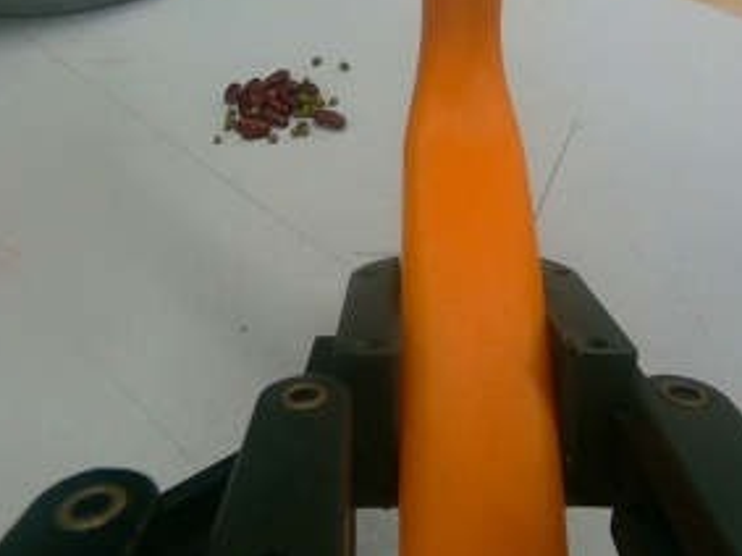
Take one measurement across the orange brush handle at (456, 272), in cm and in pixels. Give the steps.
True size: about 2.3 cm
Opposite edges: (402, 272), (541, 272)
Size in pixels = 541 - 402 = 139 px
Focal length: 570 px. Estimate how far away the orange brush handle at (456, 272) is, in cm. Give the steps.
Distance = focal length * true size / size in pixels = 570 * 2.3 / 139 = 9.4 cm
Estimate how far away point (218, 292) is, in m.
0.229
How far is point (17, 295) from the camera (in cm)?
22.8
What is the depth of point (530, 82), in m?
0.311
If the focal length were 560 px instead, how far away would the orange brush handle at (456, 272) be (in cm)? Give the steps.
Distance = focal length * true size / size in pixels = 560 * 2.3 / 139 = 9.3 cm
